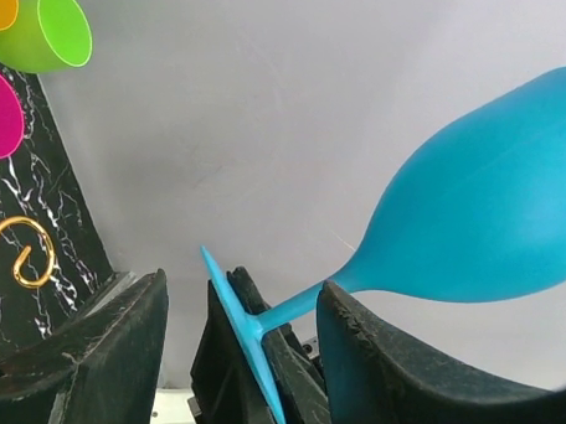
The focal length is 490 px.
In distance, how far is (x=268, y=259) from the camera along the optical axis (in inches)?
30.21

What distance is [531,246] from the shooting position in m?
0.174

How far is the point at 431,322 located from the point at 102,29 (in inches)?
25.57

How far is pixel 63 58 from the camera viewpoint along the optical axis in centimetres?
51.0

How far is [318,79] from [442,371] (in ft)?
1.939

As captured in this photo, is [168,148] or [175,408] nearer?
[175,408]

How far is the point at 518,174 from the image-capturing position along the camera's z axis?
174mm

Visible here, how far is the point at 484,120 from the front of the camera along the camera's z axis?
191 mm

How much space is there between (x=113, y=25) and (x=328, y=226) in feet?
1.370

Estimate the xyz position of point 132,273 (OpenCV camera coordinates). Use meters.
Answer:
(-0.268, 0.109, 0.844)

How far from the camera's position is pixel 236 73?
25.86 inches

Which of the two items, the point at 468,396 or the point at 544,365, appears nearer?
the point at 468,396

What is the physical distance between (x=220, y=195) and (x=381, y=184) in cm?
23.8

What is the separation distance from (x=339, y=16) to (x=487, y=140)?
0.467 meters

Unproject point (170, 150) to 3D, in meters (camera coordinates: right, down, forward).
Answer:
(-0.170, -0.092, 0.725)

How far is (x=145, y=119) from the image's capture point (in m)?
0.714

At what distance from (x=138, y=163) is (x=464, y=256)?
2.118 feet

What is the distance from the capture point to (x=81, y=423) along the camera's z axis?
0.235 feet

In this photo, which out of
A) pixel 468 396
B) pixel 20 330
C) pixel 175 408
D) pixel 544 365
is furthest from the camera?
pixel 544 365

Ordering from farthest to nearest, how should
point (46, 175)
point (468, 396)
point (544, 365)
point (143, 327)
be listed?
1. point (544, 365)
2. point (46, 175)
3. point (143, 327)
4. point (468, 396)

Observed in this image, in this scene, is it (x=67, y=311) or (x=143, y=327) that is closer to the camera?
(x=143, y=327)

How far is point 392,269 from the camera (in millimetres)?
187

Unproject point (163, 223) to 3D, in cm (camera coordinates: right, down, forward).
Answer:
(-19.6, 1.9, 78.3)
